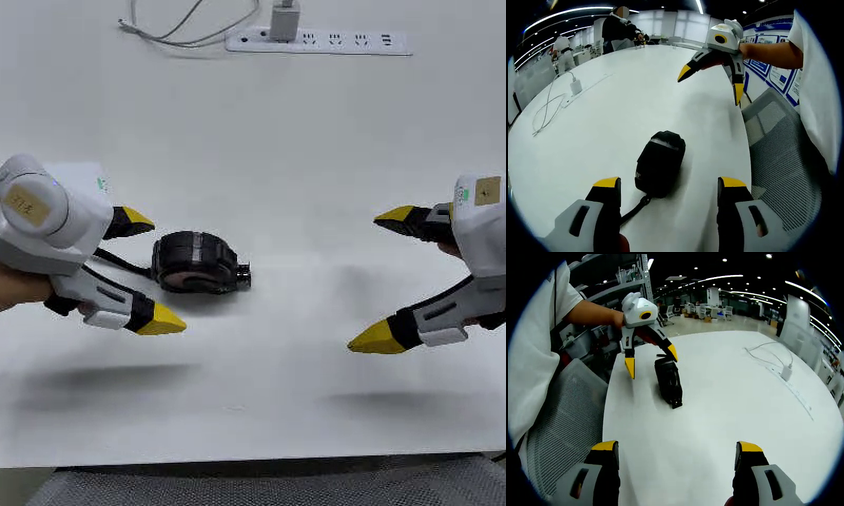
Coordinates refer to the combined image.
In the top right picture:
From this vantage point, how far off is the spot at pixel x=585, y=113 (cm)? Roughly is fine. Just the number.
24
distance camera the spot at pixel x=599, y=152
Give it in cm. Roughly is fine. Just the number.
18
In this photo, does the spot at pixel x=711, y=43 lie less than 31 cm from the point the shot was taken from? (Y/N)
Y
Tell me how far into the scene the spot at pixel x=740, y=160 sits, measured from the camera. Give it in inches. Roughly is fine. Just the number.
8
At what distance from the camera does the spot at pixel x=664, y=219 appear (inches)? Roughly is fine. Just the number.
5
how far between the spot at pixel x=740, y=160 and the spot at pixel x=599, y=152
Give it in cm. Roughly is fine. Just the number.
30
